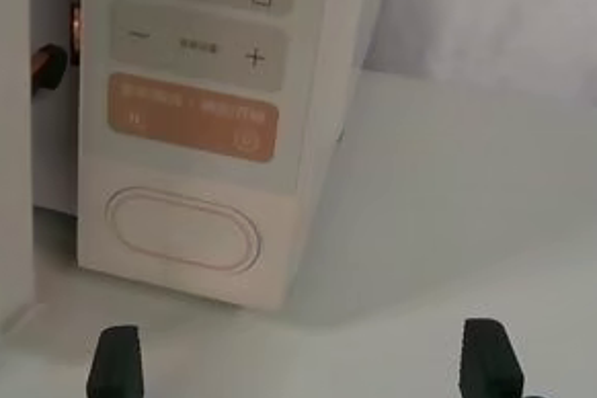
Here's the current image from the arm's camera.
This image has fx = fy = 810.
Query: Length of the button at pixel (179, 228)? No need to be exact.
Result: approx. 2 inches
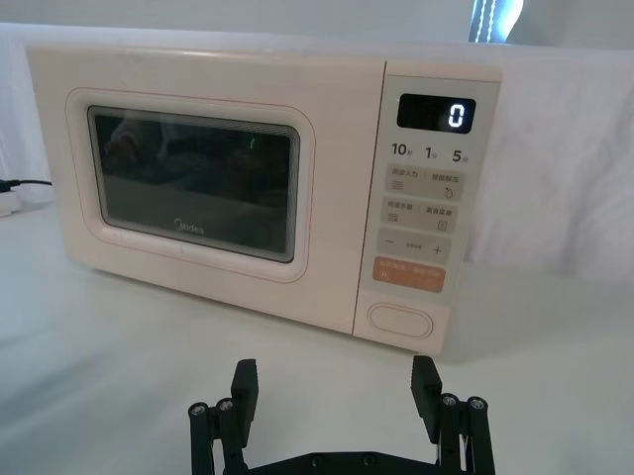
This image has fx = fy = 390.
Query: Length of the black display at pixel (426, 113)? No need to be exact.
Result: approx. 2 inches
